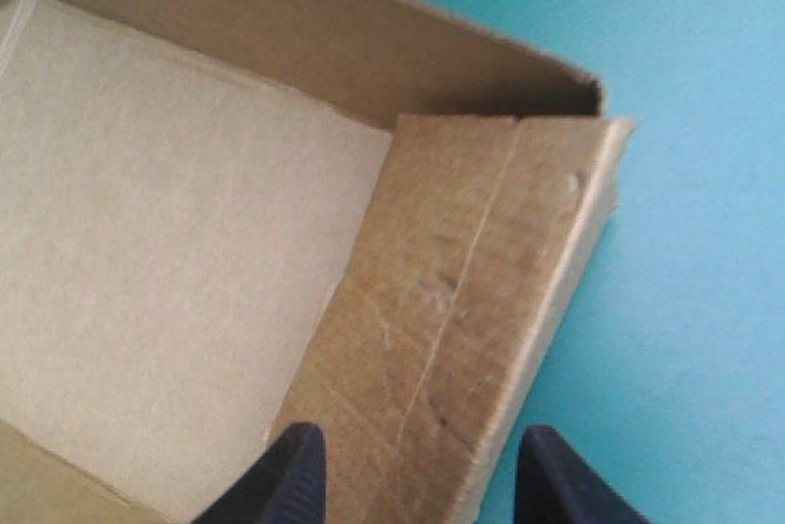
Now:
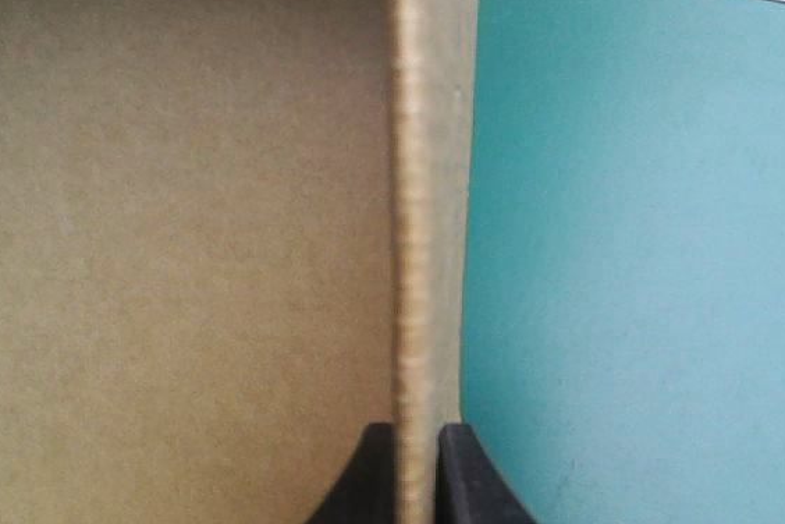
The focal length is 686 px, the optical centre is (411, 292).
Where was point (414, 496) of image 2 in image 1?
moved
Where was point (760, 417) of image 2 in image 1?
[618, 202]
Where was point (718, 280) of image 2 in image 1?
[602, 22]
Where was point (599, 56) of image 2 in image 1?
out of view
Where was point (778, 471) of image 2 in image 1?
[626, 268]
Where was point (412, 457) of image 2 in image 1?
moved
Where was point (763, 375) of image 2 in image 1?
[633, 149]
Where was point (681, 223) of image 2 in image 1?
out of view
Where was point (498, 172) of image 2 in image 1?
out of view
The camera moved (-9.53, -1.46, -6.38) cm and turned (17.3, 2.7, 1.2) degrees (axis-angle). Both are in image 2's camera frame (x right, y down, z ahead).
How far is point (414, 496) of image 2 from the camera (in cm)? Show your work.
In image 1: it moved, so can't triangulate
Estimated depth ≈ 9.6 cm
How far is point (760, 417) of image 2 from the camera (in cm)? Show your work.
In image 1: (618, 202)
Lens distortion: small
Without the rotation = (618, 202) rotated by (-17.3, -2.7, -1.2) degrees = (584, 407)
Parallax in x = 584 - 760 = -176 px
Pixels from centre = 584 - 411 = 173 px
Depth = (focal length · move right - pixels from centre · move ahead) / parallax = (686 · (-9.53) - 173 · (-6.38)) / (-176) = (-6537.58 - (-1103.74)) / (-176) = -5433.84 / (-176) = 30.9 cm
